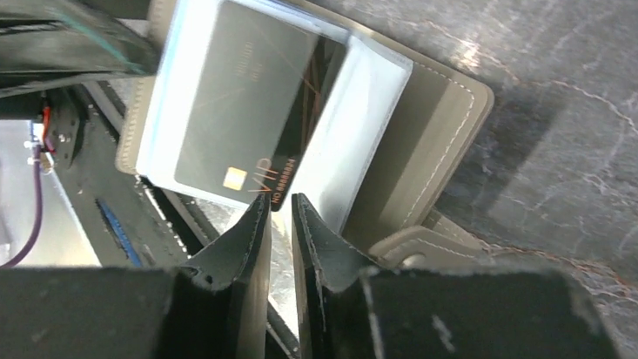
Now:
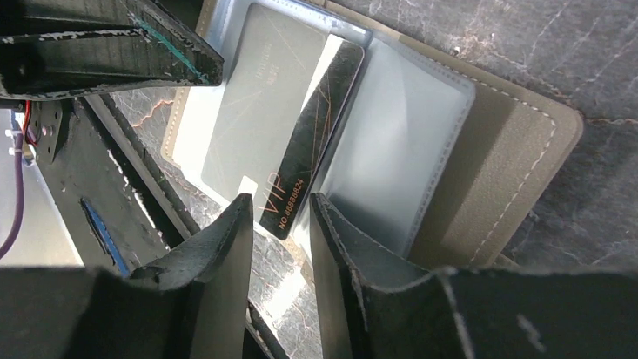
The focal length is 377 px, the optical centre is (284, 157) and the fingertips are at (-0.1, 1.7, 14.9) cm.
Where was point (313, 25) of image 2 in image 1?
[297, 25]
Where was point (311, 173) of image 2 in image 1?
[300, 154]
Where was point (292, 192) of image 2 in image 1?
[283, 171]
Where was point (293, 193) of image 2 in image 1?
[284, 172]
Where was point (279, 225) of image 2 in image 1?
[273, 200]
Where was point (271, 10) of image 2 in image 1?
[250, 9]
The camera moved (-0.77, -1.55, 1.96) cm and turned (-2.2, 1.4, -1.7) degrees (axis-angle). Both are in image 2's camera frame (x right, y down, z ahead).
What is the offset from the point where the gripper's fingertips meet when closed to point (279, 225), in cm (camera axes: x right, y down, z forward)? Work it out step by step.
In image 1: (273, 200)
Lens distortion: small
Without the rotation = (273, 200) rotated by (2.2, -1.4, 1.7) degrees = (263, 185)
Shift in y = 185 - 225 = -40 px
Pixels from centre = 185 - 157 = 28 px
Depth = (focal length × move down - pixels from centre × move ahead) / shift = (377 × (-1.55) - 28 × 1.96) / (-40) = (-584.35 - 54.88) / (-40) = -639.23 / (-40) = 16.0 cm
Right of the camera = (x - centre x) × depth / focal length = (279 - 284) × 16.0 / 377 = -0.2 cm
Down from the camera = (y - centre y) × depth / focal length = (225 - 157) × 16.0 / 377 = 2.9 cm
Offset = (right, down, depth) - fingertips = (-0.2, 2.9, 16.0) - (-0.1, 1.7, 14.9) = (-0.1, 1.2, 1.1) cm
If I closed now, would that point be between the fingertips? maybe
